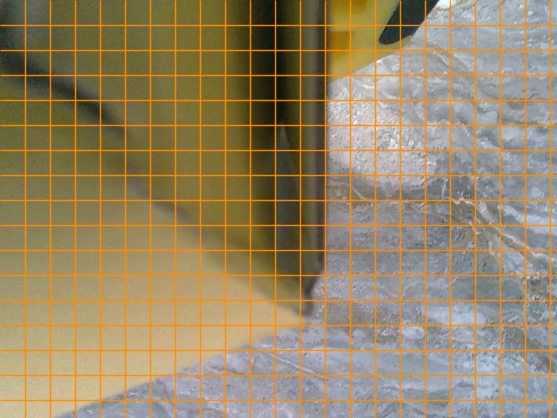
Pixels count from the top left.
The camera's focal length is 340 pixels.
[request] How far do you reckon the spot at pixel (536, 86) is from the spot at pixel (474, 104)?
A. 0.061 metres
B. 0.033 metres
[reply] B
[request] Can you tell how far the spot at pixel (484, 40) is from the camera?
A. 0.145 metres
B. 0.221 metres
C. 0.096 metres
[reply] B
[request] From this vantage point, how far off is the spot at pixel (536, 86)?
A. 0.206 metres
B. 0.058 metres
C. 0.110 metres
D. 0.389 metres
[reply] A
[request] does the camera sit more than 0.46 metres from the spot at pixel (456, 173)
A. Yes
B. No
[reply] B
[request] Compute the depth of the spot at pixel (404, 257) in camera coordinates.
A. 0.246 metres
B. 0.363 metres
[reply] A
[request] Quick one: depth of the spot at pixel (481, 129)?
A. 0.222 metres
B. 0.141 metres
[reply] A
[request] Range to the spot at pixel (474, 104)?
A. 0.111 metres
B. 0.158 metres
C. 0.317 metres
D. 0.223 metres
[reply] D
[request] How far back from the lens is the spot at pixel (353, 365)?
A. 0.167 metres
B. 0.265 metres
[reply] B
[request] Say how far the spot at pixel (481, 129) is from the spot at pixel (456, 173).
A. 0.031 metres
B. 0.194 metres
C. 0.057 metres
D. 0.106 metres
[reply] A
